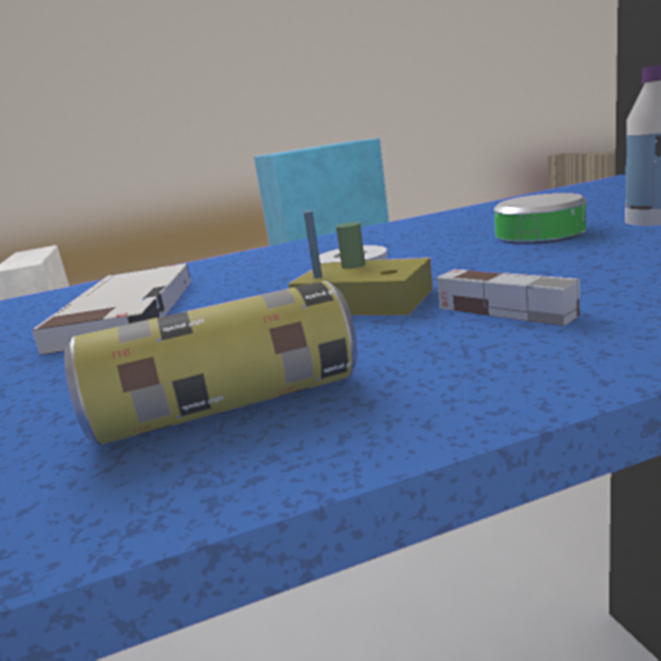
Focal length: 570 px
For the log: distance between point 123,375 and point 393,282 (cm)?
20.0
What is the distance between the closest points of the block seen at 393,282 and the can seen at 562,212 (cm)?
14.6
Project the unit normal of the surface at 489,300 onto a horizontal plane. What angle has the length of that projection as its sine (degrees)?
90
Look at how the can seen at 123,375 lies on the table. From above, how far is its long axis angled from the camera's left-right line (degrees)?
19
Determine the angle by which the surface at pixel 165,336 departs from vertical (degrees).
56
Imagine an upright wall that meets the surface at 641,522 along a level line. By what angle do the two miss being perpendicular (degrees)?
90
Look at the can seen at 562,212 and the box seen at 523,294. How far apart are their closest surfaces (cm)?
17.1
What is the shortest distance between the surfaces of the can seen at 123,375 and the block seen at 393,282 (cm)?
8.0
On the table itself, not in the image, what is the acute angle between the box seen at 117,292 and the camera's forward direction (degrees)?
0
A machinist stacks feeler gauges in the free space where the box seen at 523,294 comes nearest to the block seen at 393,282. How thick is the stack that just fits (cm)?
1.8
